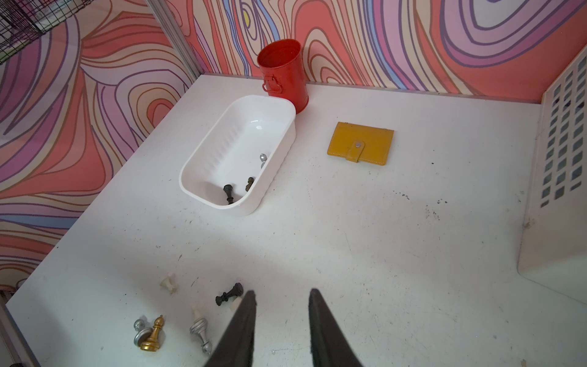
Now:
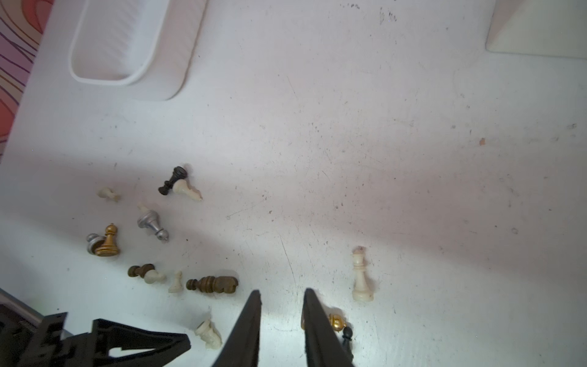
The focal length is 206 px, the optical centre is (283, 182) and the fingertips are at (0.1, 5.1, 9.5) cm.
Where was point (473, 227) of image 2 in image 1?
out of view
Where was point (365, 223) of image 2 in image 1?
out of view
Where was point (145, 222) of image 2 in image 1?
[196, 331]
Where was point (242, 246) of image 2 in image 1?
out of view
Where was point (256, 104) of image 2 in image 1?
[316, 248]
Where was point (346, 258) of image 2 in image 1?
out of view
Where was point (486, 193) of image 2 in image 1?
out of view
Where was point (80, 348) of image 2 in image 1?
out of view
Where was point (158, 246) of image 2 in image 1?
[198, 356]
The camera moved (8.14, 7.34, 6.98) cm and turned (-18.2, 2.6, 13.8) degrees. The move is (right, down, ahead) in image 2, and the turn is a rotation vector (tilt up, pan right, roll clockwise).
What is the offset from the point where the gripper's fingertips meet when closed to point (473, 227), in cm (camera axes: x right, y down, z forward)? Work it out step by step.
Match in image 1: out of view, so can't triangulate
Depth ≈ 18.7 cm
Right of the camera ≈ 17.3 cm
Down from the camera ≈ 3.8 cm
Offset = (right, down, depth) - fingertips = (17.3, 3.8, 18.7) - (0.1, 5.1, 9.5) = (17.2, -1.3, 9.2) cm
Between the fingers? no
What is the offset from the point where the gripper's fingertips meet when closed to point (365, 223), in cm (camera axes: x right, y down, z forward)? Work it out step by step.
Match in image 1: out of view, so can't triangulate
Depth ≈ 21.2 cm
Right of the camera ≈ 8.5 cm
Down from the camera ≈ 3.9 cm
Offset = (right, down, depth) - fingertips = (8.5, 3.9, 21.2) - (0.1, 5.1, 9.5) = (8.4, -1.2, 11.7) cm
Between the fingers? no
